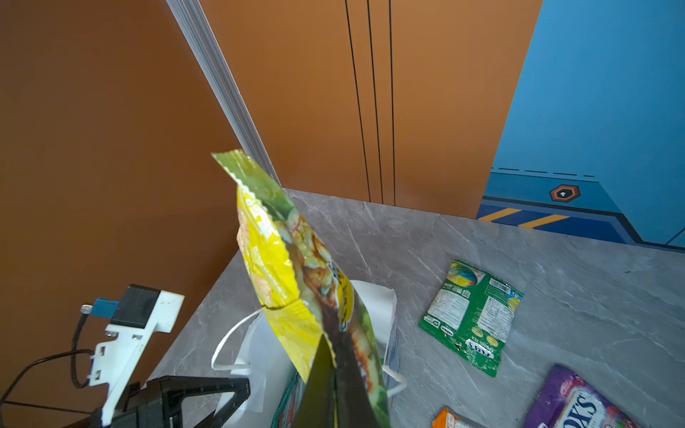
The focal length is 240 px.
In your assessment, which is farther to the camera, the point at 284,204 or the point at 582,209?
the point at 582,209

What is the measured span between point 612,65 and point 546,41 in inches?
3.58

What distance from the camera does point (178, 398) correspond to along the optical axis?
7.97 inches

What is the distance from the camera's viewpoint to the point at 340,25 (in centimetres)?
42.8

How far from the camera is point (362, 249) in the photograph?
2.024 ft

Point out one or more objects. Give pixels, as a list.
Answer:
- yellow packet (275, 259)

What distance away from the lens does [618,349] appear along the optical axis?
1.294 feet

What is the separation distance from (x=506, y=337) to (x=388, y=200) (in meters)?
0.381

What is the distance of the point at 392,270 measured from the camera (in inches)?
22.19

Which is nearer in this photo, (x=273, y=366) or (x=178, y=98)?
(x=273, y=366)

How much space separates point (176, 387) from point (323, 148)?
0.537 meters

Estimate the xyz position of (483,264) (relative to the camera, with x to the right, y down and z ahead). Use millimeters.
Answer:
(329, 118, 528)

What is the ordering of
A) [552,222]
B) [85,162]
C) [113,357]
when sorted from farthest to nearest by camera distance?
[552,222]
[85,162]
[113,357]

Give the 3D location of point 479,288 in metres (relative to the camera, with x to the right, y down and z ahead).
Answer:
(0.279, 0.147, 0.463)

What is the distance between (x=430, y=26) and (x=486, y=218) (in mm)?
426

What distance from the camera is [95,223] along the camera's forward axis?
428 millimetres

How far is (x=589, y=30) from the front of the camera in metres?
0.317

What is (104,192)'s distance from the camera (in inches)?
17.08
